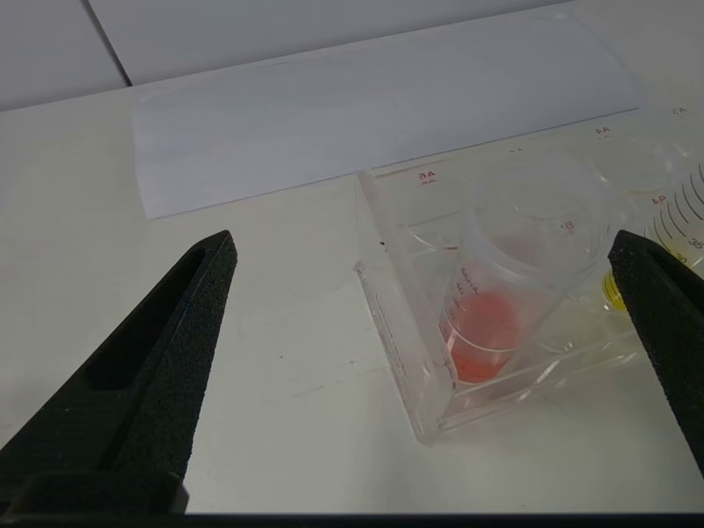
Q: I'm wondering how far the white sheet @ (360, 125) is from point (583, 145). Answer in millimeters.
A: Approximately 131mm
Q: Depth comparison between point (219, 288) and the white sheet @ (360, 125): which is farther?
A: The white sheet @ (360, 125)
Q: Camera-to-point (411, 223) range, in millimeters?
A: Approximately 244mm
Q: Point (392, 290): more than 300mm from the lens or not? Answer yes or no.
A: No
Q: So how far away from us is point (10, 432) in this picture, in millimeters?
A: Approximately 202mm
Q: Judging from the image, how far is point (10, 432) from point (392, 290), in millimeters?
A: Approximately 168mm
